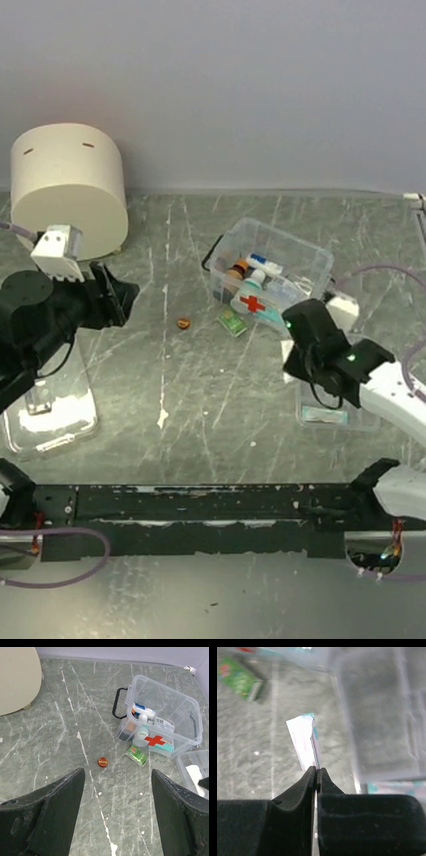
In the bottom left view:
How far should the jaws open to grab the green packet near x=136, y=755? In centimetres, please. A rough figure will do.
4 cm
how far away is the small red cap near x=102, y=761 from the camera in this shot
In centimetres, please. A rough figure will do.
45 cm
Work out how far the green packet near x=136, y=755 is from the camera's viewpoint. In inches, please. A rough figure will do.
19 in
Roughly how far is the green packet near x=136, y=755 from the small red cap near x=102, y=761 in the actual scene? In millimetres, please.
97 mm
